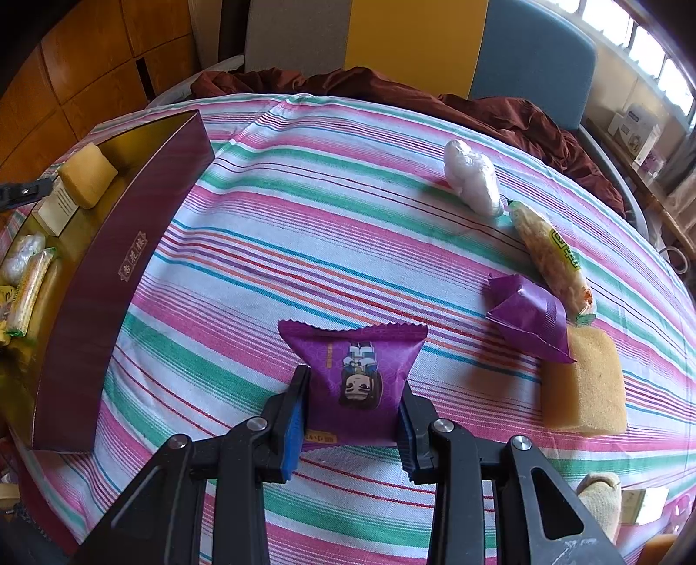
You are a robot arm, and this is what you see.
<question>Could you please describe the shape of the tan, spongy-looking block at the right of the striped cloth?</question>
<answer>Rectangular with rounded corners</answer>
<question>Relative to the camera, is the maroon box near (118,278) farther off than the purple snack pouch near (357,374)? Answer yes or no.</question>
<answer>Yes</answer>
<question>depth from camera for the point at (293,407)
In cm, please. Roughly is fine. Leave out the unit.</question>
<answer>9</answer>
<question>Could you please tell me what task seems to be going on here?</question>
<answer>The gripper seems to be sorting small items between the table and an open box.</answer>
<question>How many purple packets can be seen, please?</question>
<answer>Two purple packets</answer>
